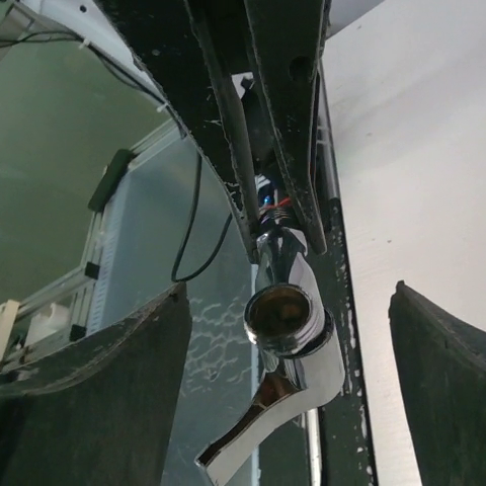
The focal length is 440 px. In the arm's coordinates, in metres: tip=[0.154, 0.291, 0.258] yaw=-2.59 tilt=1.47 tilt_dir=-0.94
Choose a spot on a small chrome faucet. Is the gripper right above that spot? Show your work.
Small chrome faucet: at (290, 328)
Spot straight below the gripper: (290, 292)
Gap right in the image ≈ 0.020 m
Gap up in the image ≈ -0.025 m
Image right, in the arm's axes = (cos(yaw), sin(yaw)) = (cos(-2.59), sin(-2.59)) = (-0.852, -0.524)
Image up, in the arm's axes = (-sin(yaw), cos(yaw)) = (0.524, -0.852)
Move = gap right × image right + gap up × image up = 0.020 × (-0.852, -0.524) + (-0.025) × (0.524, -0.852) = (-0.030, 0.011) m
New position = tip + move = (0.154, 0.291) + (-0.030, 0.011) = (0.124, 0.302) m
Distance to move = √((-0.030)² + 0.011²) = 0.032 m
Lined up (within 0.02 m)? 0.032 ≥ 0.02, so no
